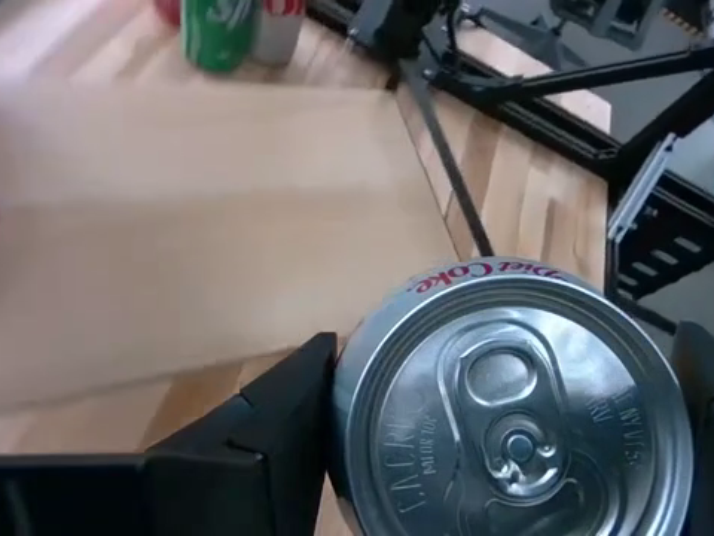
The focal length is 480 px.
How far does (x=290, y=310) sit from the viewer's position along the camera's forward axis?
29.3cm

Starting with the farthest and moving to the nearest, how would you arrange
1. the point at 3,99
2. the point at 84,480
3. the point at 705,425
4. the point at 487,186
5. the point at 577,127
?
the point at 577,127
the point at 487,186
the point at 3,99
the point at 705,425
the point at 84,480

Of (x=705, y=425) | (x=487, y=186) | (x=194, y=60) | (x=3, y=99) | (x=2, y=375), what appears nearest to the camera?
(x=705, y=425)

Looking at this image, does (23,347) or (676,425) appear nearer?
(676,425)

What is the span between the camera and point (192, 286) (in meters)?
0.282

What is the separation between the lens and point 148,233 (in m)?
0.288

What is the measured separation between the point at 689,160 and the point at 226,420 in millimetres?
3078

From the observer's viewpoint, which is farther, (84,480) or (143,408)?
(143,408)

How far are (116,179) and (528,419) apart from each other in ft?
0.953

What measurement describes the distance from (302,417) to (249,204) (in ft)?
0.856

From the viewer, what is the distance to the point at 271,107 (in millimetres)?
360

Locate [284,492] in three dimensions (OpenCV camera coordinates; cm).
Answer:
(-1.0, 3.0, 6.5)

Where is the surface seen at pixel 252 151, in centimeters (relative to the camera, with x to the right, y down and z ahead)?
(-7.1, -8.0, 33.7)

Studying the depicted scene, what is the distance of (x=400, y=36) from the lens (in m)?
0.608

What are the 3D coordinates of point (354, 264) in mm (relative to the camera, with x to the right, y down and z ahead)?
(-1, -2, 322)

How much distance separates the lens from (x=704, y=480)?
0.065m

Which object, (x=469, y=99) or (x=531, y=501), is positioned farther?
(x=469, y=99)

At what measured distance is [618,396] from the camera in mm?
74

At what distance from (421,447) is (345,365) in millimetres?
18

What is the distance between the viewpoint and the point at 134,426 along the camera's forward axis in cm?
25.0

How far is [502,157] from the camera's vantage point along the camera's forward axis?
635 millimetres

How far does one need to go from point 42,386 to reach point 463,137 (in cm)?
53.7

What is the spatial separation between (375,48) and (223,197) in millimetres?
414
